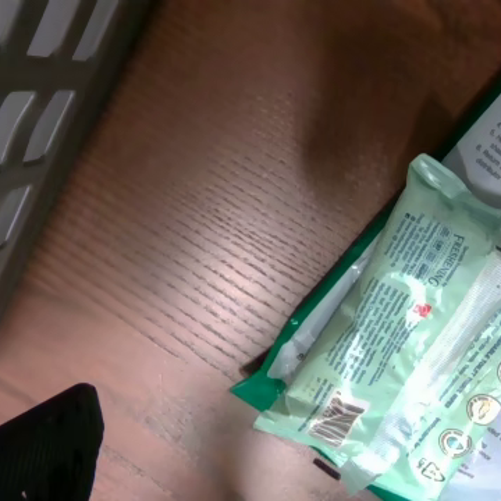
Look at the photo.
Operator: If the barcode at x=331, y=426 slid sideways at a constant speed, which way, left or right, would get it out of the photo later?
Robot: left
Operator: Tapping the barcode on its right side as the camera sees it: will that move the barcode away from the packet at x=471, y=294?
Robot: yes
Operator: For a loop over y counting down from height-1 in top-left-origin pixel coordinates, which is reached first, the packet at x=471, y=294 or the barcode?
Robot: the barcode
